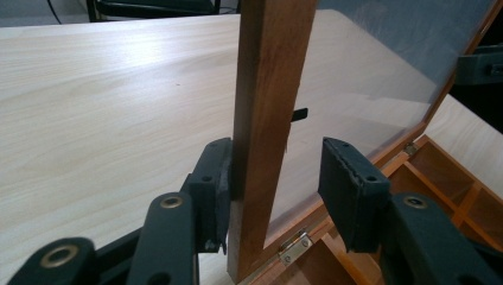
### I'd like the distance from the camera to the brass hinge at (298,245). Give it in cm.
Roughly 16.5 centimetres.

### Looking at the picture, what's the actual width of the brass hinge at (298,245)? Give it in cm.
Roughly 1.2 centimetres.

